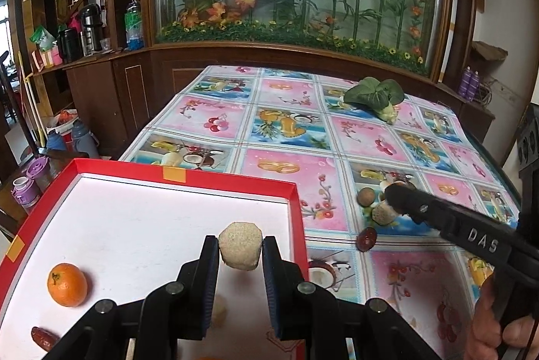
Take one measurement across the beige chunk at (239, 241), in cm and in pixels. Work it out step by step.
Real size ~ 2.5 cm
Opposite edges: (235, 268), (242, 222)
Size in pixels = sqrt((242 - 235)**2 + (268 - 222)**2) = 47 px
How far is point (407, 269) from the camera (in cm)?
18.6
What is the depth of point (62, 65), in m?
1.108
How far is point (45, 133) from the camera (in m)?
1.377
